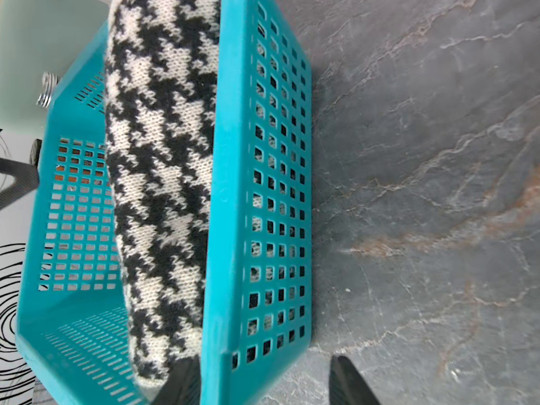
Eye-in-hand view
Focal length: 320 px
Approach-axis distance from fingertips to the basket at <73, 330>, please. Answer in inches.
5.3 inches.

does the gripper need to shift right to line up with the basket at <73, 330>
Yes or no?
No.

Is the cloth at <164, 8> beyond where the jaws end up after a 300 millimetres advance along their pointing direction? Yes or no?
No.

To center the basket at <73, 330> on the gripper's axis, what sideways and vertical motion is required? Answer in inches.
6.7 inches left, 5.5 inches down.

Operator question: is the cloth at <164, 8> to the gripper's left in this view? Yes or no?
Yes.

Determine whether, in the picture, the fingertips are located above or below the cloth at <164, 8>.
Below.

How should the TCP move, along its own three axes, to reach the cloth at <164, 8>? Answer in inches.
2.4 inches left, 3.7 inches up, 5.8 inches forward.

